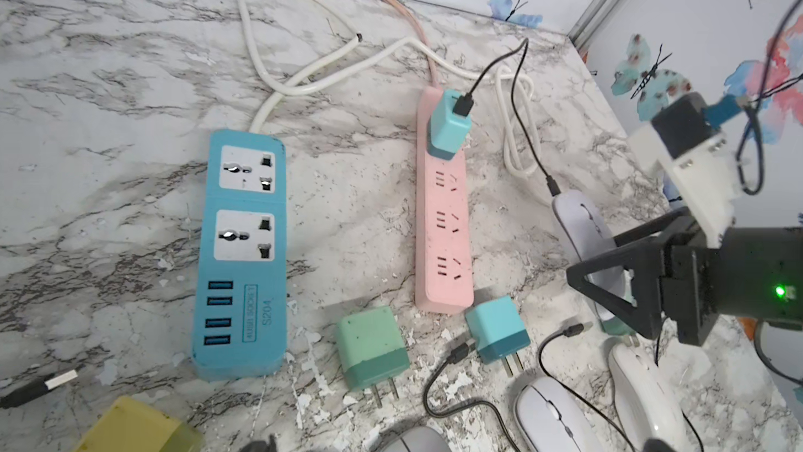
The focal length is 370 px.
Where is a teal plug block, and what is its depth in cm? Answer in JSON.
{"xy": [498, 328], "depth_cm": 30.5}
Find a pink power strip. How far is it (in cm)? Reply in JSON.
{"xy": [443, 229], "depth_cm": 32.1}
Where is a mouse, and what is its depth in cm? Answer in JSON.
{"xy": [553, 425], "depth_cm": 29.4}
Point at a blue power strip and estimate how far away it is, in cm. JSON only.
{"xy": [241, 294], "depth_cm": 22.5}
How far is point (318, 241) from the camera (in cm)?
29.4
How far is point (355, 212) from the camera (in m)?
0.321
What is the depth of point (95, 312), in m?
0.214
